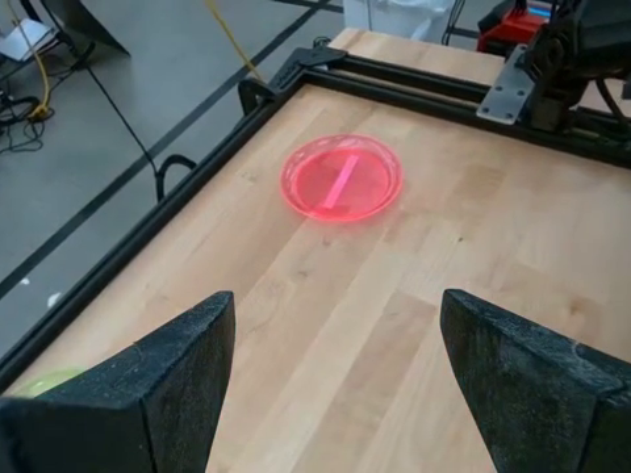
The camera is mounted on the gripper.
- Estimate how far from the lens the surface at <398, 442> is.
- Roughly 370 millimeters.
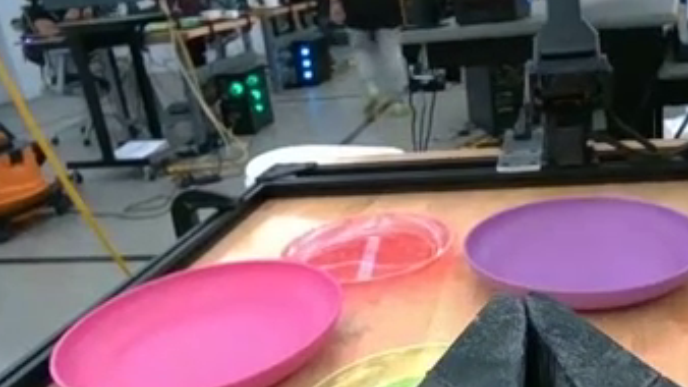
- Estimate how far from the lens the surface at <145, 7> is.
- Roughly 4797 millimeters.
